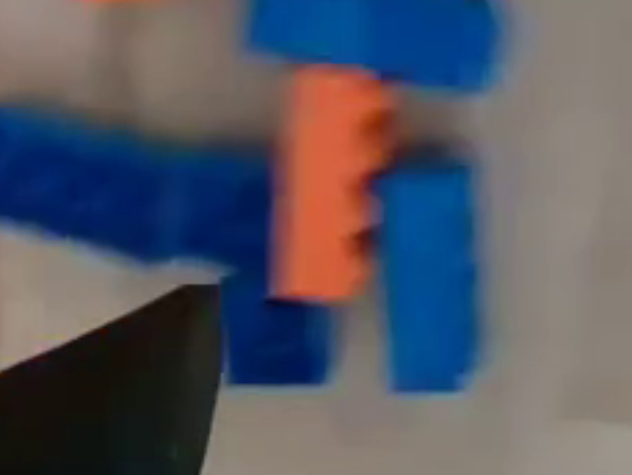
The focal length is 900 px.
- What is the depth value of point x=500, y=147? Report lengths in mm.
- 255 millimetres, roughly.
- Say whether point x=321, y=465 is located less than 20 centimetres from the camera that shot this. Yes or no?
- No.
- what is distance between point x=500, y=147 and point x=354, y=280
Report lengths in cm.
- Around 5.7 centimetres, point to point.
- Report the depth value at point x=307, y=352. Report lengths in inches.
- 10.5 inches.
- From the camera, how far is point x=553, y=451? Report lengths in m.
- It's roughly 0.286 metres from the lens.
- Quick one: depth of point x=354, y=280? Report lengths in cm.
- It's roughly 24.8 centimetres from the lens.
